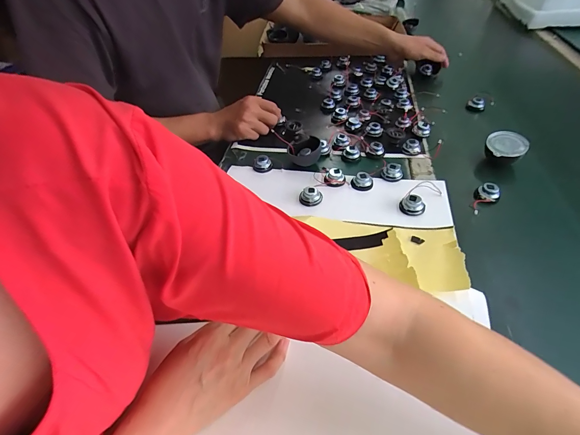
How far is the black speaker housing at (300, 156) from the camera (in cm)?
56.4
